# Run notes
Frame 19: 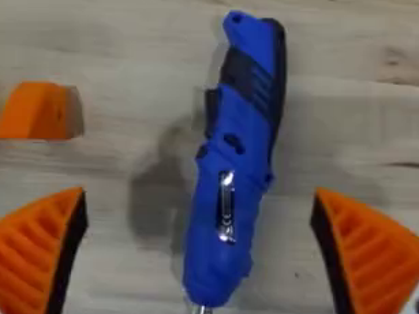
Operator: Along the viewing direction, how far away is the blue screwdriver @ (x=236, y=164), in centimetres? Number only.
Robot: 33.4
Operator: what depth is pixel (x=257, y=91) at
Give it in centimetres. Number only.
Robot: 33.7
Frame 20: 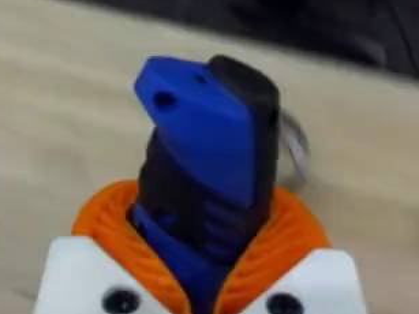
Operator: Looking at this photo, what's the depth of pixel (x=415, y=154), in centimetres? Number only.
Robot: 53.9
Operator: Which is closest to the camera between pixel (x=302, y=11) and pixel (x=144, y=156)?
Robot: pixel (x=144, y=156)
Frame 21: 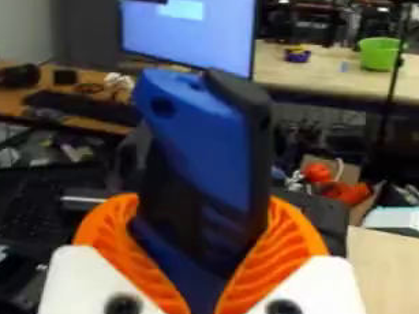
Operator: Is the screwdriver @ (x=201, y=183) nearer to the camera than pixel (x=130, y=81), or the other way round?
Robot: screwdriver @ (x=201, y=183)
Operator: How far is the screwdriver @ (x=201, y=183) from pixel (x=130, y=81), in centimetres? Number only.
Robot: 179.9
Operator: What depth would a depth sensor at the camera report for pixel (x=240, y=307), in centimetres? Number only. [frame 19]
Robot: 37.8
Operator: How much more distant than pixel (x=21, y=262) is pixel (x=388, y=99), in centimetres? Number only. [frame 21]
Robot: 164.2
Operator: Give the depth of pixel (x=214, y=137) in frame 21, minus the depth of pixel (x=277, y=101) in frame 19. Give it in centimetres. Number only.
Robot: -19.7
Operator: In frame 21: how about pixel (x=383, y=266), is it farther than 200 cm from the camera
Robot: no
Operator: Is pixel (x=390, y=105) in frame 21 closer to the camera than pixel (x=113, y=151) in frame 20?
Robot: no
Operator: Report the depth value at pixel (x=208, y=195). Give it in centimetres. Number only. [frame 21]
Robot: 15.1
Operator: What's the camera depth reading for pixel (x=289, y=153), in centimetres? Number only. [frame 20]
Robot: 48.1
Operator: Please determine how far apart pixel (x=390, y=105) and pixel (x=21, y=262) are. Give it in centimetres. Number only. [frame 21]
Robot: 192.4
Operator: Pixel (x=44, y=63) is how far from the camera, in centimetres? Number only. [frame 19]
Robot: 36.9
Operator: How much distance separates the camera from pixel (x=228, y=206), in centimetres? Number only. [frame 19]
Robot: 33.3
